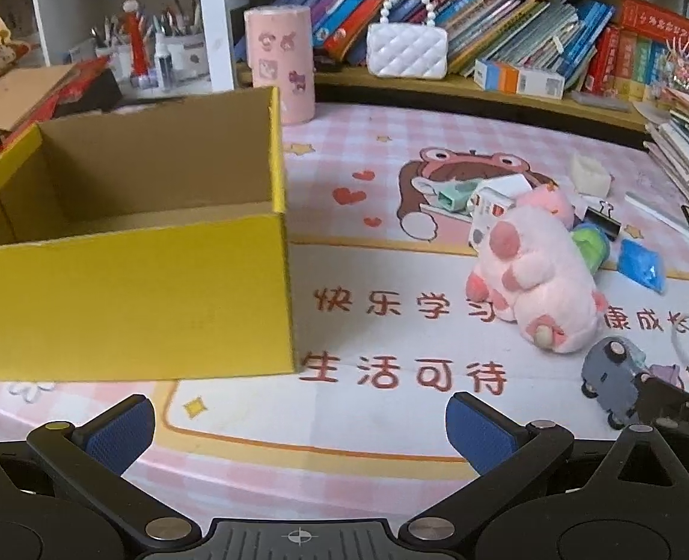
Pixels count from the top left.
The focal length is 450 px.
direct distance the table near <361, 444>–the green toy near <591, 244>: 25.8 cm
the blue packet near <642, 265> depth (from camera): 36.3 cm
line length point <384, 263> to the yellow box near <108, 307>: 22.5 cm
viewer distance to the grey toy car near <612, 373>: 25.4 cm
extra depth of point <445, 317> over the pink plush pig near <538, 273>: 4.8 cm
